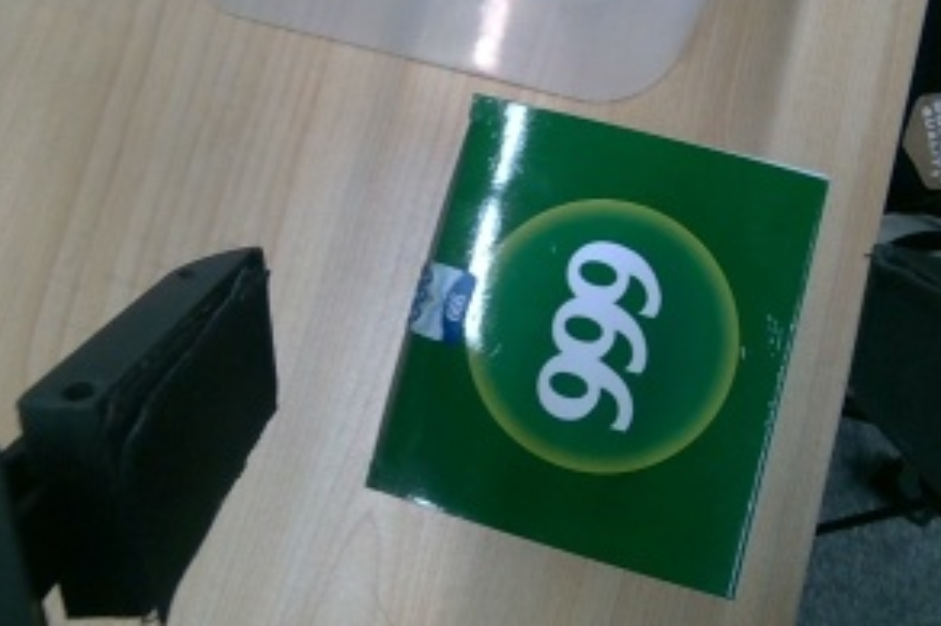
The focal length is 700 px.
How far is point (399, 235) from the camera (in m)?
0.227
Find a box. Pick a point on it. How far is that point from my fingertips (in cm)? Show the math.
Where the fingertips would meet: pixel (551, 287), depth ≈ 11.4 cm
Box: pixel (582, 399), depth ≈ 13.9 cm
Ahead = object depth − fingertip depth = 13.9 − 11.4 = 2.5 cm
Right of the fingertips ≈ 0.9 cm
Down from the fingertips ≈ 2.4 cm
Straight-line distance = √(ahead² + right² + down²) = √(2.5² + 0.9² + 2.4²) = 3.6 cm
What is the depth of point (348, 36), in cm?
22.8
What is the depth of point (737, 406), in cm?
13.6
